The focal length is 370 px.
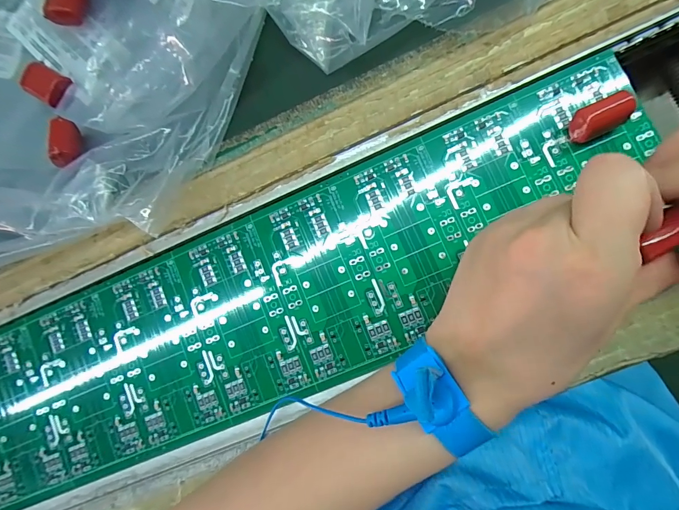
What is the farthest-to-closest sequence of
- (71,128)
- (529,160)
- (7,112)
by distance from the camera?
(7,112) → (71,128) → (529,160)

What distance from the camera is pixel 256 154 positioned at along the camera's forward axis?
23.8 centimetres

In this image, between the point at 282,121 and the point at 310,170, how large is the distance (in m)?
0.036

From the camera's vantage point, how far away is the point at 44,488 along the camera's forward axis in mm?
282

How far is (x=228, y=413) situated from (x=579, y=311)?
218mm

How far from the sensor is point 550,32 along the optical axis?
20.7cm

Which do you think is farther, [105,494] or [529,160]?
[105,494]

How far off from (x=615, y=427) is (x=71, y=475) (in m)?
0.424

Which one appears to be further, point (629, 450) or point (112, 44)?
point (629, 450)

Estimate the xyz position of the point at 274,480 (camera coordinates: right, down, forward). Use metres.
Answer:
(-0.033, 0.114, 0.193)

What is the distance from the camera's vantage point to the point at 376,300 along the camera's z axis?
0.234 metres

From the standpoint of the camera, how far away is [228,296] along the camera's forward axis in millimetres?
253

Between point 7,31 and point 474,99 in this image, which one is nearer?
point 474,99

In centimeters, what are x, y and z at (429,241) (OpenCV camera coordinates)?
(5.7, -0.9, 22.8)

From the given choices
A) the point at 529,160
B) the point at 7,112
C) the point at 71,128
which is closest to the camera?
the point at 529,160

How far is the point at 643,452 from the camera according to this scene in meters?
0.303

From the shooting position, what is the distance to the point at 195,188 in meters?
0.247

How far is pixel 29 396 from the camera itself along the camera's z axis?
28.2 cm

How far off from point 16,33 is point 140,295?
0.711 feet

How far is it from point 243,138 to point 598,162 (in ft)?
0.649

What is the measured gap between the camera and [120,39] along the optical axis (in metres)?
0.256

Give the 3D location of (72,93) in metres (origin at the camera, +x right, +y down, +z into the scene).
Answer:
(-0.183, -0.112, 0.255)

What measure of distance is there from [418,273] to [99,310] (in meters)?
0.226
